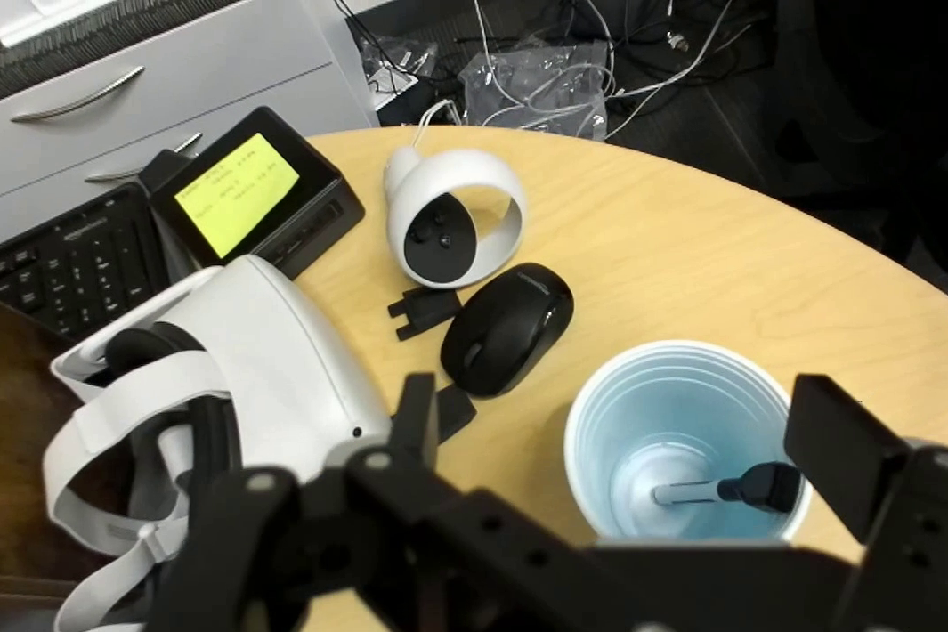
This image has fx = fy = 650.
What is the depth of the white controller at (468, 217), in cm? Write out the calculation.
Actual span ≈ 9.0 cm
Opposite edges: (388, 217), (526, 217)
Span in the image = 526 - 388 = 138 px
Depth = focal length * actual span / span in the image = 650 * 9.0 / 138 = 42.4 cm
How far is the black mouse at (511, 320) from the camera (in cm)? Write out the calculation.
Actual span ≈ 9.3 cm
Opposite edges: (455, 385), (554, 273)
Span in the image = sqrt((554 - 455)^2 + (385 - 273)^2) = 149 px
Depth = focal length * actual span / span in the image = 650 * 9.3 / 149 = 40.6 cm
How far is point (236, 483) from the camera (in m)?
0.104
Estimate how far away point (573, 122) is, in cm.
135.6
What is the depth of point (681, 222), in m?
0.439
